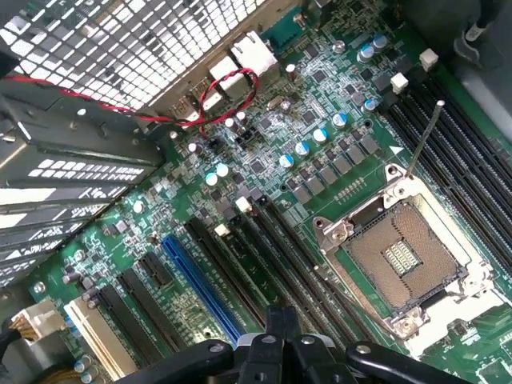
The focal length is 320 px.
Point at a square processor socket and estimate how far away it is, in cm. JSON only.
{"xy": [397, 250], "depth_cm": 19.9}
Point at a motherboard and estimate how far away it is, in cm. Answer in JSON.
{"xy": [301, 211], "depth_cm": 20.7}
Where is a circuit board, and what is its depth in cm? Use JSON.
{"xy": [331, 84], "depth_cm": 20.1}
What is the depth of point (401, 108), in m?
0.193
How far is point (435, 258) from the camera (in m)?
0.194
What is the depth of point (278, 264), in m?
0.207
